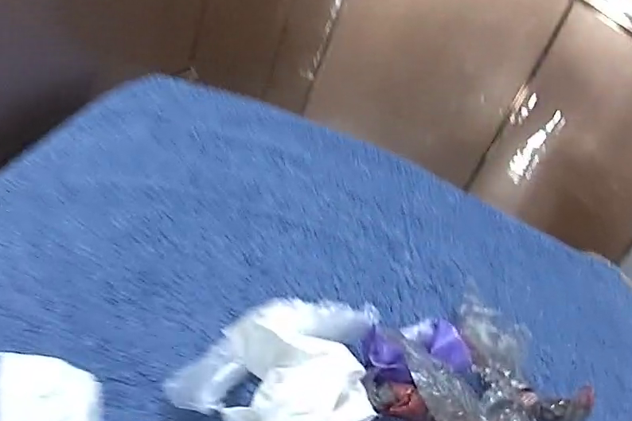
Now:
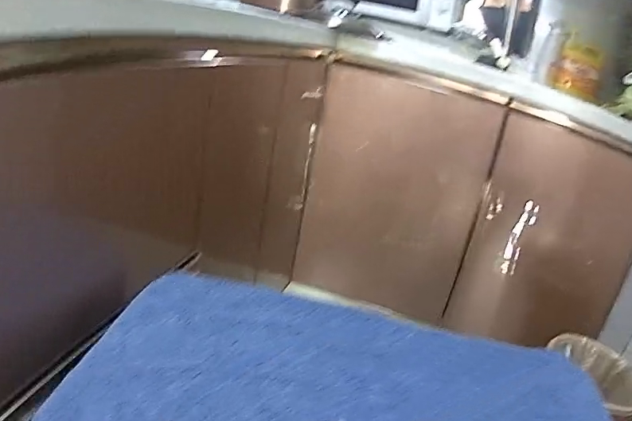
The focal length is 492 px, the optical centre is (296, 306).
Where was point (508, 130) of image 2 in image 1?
[570, 19]
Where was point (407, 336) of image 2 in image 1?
[449, 201]
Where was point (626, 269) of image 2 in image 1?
out of view
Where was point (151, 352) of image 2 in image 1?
[103, 165]
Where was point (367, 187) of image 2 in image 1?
[400, 44]
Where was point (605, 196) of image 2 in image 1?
out of view
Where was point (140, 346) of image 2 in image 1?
[90, 156]
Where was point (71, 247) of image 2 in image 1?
[19, 19]
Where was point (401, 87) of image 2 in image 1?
out of view
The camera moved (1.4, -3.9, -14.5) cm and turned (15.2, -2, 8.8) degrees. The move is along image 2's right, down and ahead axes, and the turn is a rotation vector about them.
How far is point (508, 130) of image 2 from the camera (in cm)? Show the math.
Same point in image 1: (570, 19)
Lens distortion: too large to triangulate
Estimated depth ≈ 105.4 cm
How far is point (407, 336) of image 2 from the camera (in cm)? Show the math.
Same point in image 1: (449, 201)
Lens distortion: too large to triangulate
Estimated depth ≈ 58.1 cm
